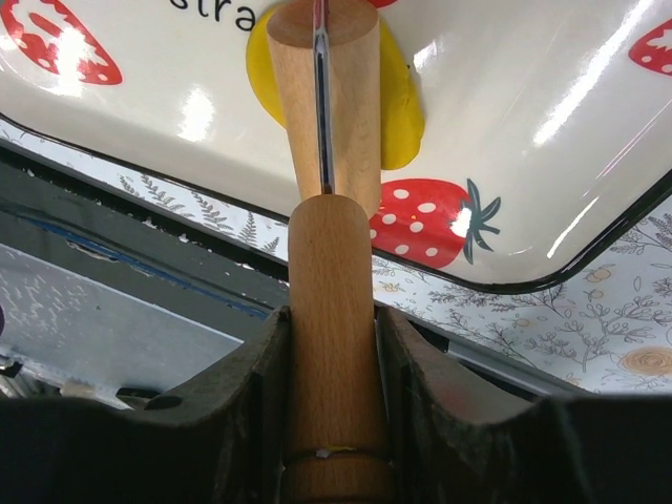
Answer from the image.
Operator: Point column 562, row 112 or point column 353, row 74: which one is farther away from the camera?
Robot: Point column 562, row 112 is the more distant one.
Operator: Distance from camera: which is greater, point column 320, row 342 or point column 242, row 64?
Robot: The farther one is point column 242, row 64.
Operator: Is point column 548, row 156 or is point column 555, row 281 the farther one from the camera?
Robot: Probably point column 555, row 281.
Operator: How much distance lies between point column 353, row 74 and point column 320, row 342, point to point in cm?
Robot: approx 9.6 centimeters
